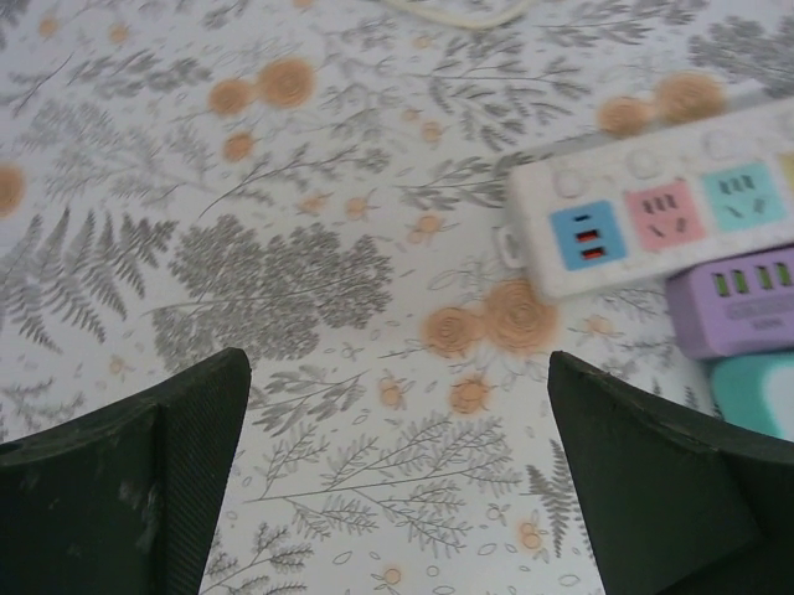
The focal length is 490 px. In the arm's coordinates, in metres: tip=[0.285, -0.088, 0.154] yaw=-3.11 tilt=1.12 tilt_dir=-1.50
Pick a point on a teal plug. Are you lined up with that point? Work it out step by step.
Teal plug: pixel (751, 384)
Where the gripper would land, going straight down: (417, 388)
Error right in the picture ≈ 0.160 m
Error up in the picture ≈ -0.002 m
Picture right, in the arm's axes = (cos(yaw), sin(yaw)) = (cos(-3.11), sin(-3.11)) = (-1.000, -0.032)
Picture up, in the arm's axes = (-sin(yaw), cos(yaw)) = (0.032, -1.000)
Move = error right × picture right + error up × picture up = 0.160 × (-1.000, -0.032) + (-0.002) × (0.032, -1.000) = (-0.160, -0.003) m
Target = tip + move = (0.285, -0.088) + (-0.160, -0.003) = (0.125, -0.091) m
Distance to move = √((-0.160)² + (-0.003)²) = 0.160 m
Lined up (within 0.02 m)? 0.160 ≥ 0.02, so no
